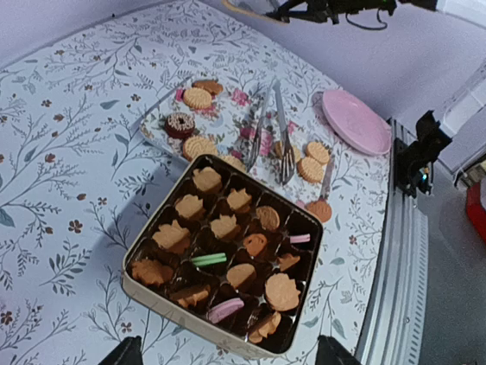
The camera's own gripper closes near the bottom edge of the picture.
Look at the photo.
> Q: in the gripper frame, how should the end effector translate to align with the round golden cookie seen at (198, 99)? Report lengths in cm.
Left by 5.2 cm, up by 4.3 cm
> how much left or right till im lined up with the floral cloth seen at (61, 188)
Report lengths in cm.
Left by 20.1 cm
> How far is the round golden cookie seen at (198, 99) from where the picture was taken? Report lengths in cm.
45.9 cm
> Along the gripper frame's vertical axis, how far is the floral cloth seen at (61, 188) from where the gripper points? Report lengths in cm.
Down by 3.1 cm
